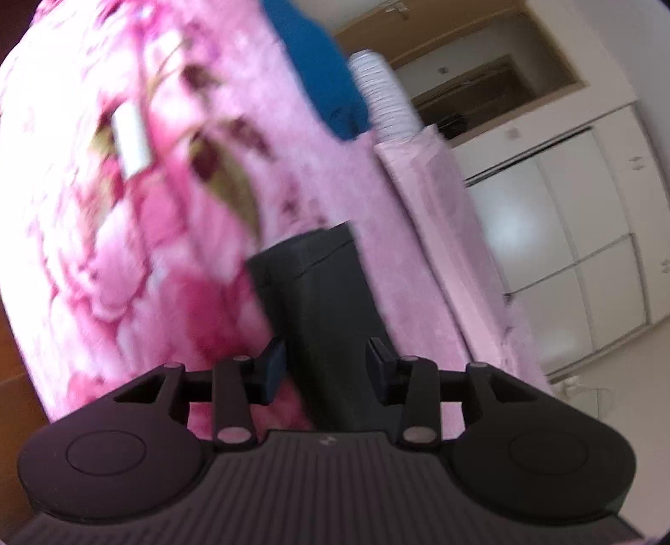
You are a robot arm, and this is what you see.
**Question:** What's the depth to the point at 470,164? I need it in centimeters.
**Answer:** 192.5 centimeters

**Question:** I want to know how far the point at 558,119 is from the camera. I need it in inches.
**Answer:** 65.4 inches

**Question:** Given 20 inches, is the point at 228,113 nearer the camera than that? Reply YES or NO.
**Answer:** YES

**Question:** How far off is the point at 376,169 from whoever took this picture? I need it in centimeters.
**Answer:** 68.7 centimeters

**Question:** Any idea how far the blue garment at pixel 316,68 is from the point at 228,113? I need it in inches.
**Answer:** 10.6 inches

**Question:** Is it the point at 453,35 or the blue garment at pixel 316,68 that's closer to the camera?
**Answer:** the blue garment at pixel 316,68

